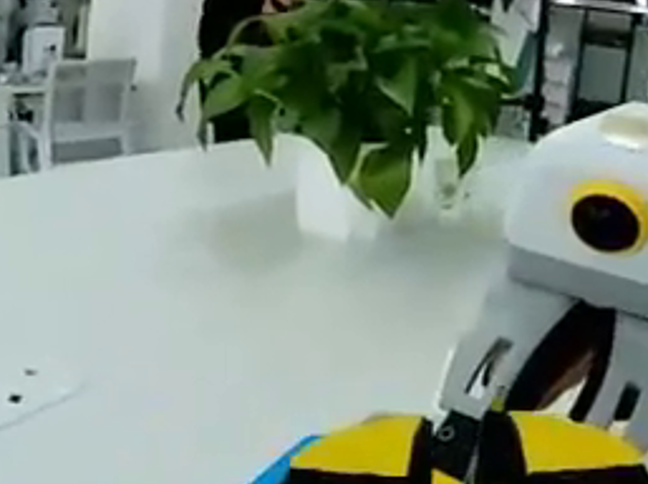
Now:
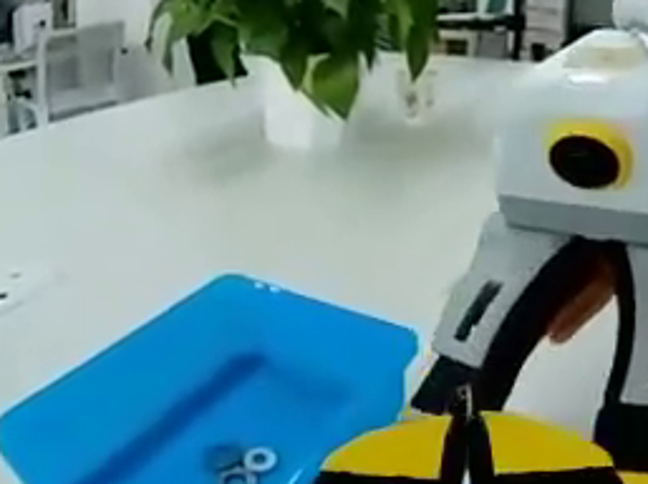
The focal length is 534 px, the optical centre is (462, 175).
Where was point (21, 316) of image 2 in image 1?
[39, 426]
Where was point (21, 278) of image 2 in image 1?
[37, 377]
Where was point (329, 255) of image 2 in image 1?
[390, 382]
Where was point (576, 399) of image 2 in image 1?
out of view
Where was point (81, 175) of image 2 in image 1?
[96, 241]
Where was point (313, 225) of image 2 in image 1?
[366, 341]
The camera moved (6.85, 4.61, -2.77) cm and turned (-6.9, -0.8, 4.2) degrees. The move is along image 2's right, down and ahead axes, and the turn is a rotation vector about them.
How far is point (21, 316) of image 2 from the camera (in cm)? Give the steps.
In image 1: (39, 426)
Lens distortion: too large to triangulate
Depth by eye ≈ 27.3 cm
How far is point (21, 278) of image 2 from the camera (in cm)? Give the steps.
In image 1: (37, 377)
Lens distortion: too large to triangulate
Depth by eye ≈ 31.5 cm
